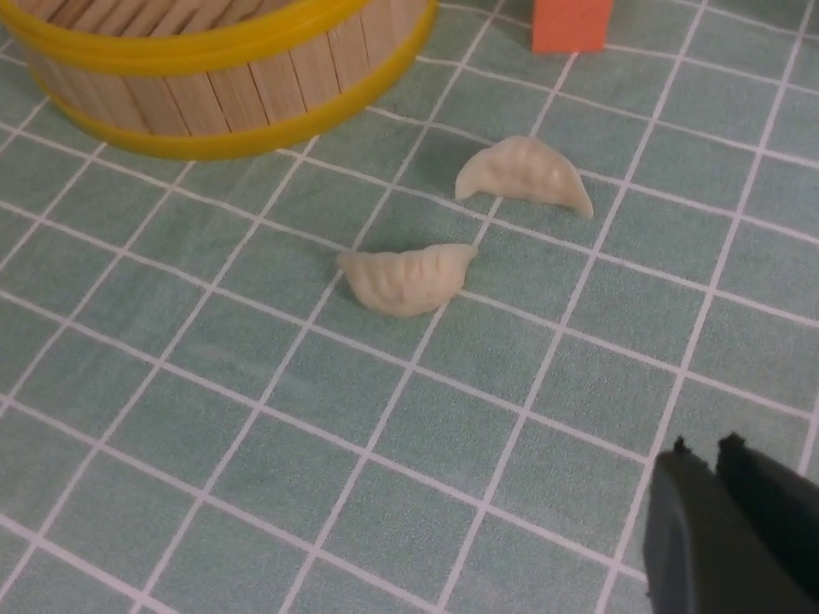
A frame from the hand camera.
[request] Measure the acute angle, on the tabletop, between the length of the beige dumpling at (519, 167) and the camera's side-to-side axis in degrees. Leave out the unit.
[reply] 14
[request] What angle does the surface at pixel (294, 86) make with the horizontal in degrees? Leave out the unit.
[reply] 90
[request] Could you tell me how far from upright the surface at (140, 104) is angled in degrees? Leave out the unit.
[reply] 3
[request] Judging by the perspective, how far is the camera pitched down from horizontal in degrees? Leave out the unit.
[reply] 59
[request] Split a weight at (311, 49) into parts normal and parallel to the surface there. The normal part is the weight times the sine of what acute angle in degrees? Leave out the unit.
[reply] 2
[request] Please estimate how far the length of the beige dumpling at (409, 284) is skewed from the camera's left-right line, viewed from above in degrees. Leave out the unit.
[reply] 2
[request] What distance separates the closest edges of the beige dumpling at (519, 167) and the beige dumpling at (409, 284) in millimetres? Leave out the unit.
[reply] 34
